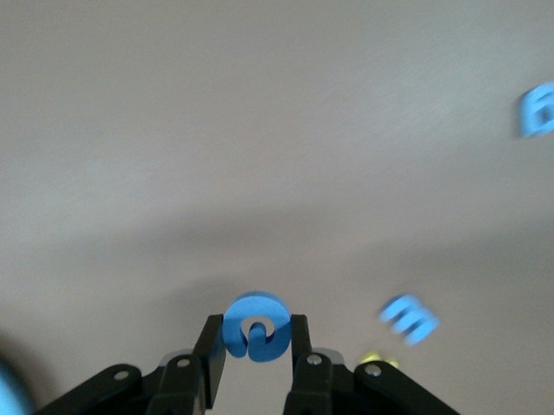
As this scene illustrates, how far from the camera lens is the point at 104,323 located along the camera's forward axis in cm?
28.8

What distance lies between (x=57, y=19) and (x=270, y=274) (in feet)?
0.860

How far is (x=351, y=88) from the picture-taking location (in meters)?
0.252

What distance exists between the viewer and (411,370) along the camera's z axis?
0.268 meters

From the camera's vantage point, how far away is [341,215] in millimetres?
261

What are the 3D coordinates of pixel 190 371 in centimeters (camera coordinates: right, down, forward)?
(-2.8, 5.4, 11.0)

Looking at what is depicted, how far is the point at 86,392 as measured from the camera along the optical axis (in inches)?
3.90

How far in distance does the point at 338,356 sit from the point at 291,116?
0.177 m

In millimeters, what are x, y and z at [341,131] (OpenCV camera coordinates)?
(49, -58, 255)

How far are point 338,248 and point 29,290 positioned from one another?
0.268 m

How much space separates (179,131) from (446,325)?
260 mm

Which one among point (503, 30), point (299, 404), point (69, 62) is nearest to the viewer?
point (299, 404)

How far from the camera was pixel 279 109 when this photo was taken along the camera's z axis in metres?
0.258

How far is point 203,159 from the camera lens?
0.873 ft

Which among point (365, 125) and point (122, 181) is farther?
point (122, 181)

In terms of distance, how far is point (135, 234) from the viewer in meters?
0.278

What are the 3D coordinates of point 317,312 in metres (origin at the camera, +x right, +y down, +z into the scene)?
(0.032, 0.085, 0.271)

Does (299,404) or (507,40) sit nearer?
(299,404)

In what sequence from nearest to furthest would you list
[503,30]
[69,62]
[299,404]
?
[299,404], [503,30], [69,62]

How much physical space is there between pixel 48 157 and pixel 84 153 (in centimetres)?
3.2

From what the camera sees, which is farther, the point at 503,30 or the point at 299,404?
the point at 503,30

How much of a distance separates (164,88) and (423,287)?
0.255 metres

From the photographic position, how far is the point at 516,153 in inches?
9.65
